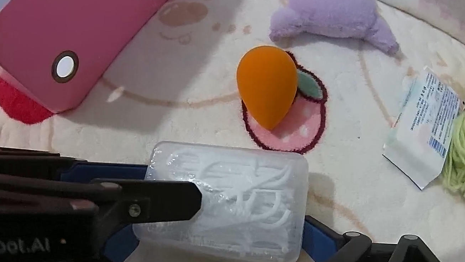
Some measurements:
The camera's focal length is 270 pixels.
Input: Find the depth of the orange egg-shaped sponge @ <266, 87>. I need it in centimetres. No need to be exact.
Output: 14 centimetres
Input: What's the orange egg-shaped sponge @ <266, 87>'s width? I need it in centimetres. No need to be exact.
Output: 4 centimetres
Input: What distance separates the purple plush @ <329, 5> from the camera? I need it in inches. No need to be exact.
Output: 6 inches
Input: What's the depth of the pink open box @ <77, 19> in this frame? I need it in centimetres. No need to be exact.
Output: 15 centimetres
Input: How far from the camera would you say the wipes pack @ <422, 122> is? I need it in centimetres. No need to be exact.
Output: 13 centimetres
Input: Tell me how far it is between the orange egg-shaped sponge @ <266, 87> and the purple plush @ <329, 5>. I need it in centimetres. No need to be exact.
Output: 8 centimetres
